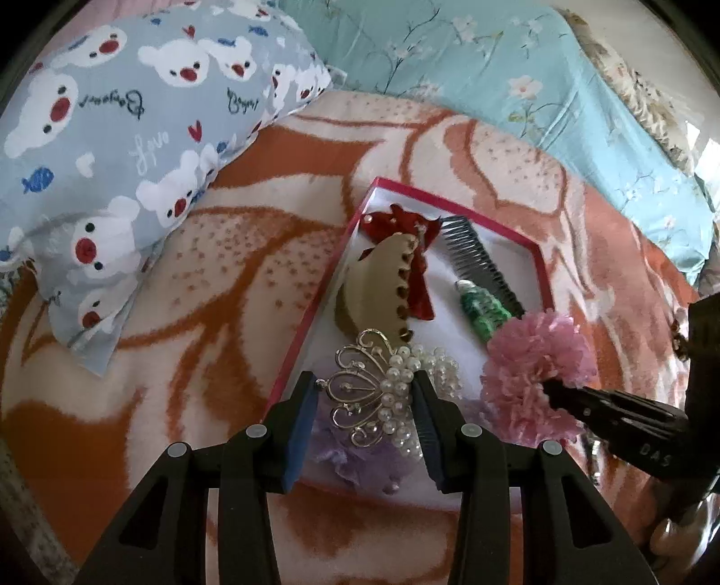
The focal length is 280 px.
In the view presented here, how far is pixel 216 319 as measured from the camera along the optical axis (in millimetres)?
191

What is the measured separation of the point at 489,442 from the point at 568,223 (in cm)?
48.4

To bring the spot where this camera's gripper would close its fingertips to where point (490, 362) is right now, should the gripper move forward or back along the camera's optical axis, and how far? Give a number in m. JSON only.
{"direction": "forward", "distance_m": 0.035}

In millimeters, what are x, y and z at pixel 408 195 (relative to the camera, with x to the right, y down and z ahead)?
(48, -123, 289)

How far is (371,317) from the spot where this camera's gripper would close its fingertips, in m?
0.059

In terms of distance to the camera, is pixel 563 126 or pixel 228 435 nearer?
pixel 228 435

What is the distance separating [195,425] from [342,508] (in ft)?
0.353

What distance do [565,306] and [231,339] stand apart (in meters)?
0.361

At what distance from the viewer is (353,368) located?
12.0cm

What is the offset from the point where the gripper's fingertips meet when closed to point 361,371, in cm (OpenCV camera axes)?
(-0.1, -0.7, -1.2)

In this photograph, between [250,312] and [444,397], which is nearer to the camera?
[444,397]

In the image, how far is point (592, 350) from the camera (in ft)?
0.888

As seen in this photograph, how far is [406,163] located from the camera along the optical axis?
0.339 m

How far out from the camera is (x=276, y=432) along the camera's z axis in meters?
0.081

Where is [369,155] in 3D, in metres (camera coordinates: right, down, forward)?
(0.006, -0.201, 0.333)

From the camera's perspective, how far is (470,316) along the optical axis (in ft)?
0.758

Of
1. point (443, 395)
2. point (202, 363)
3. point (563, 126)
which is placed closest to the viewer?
point (443, 395)

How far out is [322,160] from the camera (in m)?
0.315

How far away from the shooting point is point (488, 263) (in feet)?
0.875

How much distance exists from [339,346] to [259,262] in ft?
0.328

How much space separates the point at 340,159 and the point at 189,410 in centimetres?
31.9

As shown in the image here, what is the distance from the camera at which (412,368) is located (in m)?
0.123

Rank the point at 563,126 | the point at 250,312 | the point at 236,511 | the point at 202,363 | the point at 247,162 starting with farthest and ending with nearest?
1. the point at 563,126
2. the point at 247,162
3. the point at 250,312
4. the point at 202,363
5. the point at 236,511

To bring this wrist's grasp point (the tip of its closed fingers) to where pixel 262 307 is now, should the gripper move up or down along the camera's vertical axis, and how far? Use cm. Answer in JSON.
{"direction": "up", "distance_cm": 3.5}

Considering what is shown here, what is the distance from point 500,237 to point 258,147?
32.7cm

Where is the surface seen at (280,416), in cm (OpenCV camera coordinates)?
(-2.9, 3.8, 8.9)

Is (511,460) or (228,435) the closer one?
(511,460)
